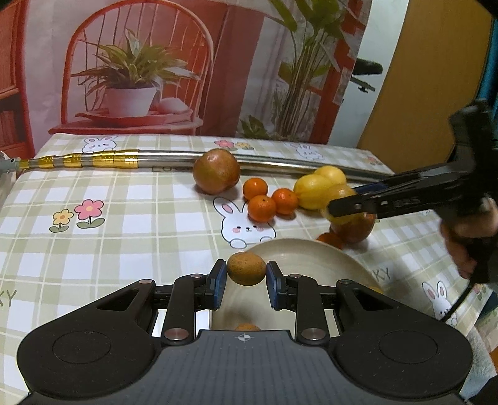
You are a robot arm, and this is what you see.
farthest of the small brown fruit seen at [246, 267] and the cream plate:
The cream plate
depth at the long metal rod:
326 millimeters
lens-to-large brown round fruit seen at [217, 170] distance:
300 millimeters
